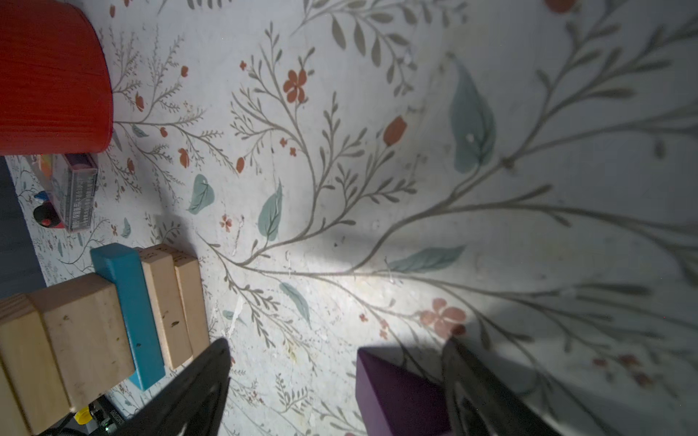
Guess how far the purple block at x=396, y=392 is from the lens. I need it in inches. Roughly 3.8 in.
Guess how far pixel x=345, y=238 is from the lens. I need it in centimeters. Roughly 10.8 cm.
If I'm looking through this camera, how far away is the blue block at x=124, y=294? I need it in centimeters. Roughly 14.7 cm.
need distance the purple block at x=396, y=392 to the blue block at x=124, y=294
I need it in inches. Roughly 6.3 in.
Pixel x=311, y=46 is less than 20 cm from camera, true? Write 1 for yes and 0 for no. 1
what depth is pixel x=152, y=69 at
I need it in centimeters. Roughly 15.3 cm.
